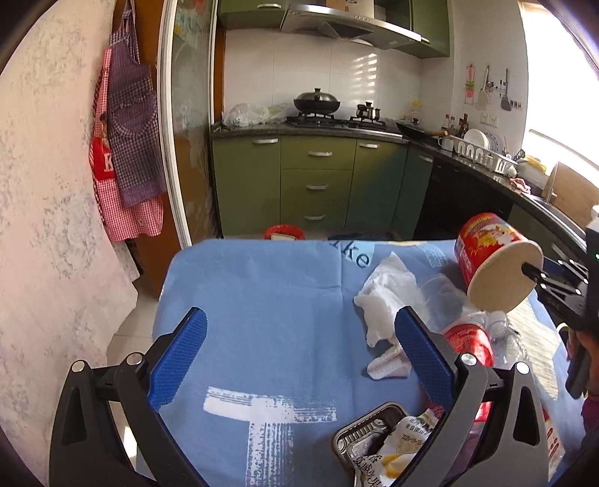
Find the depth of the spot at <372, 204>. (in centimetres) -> 154.0 centimetres
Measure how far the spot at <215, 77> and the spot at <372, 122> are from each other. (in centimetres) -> 114.2 centimetres
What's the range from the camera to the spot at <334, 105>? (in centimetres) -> 129.6 centimetres
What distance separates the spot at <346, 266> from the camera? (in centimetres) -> 30.8 centimetres
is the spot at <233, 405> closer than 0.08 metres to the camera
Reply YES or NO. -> NO
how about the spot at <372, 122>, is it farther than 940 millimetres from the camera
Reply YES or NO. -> YES
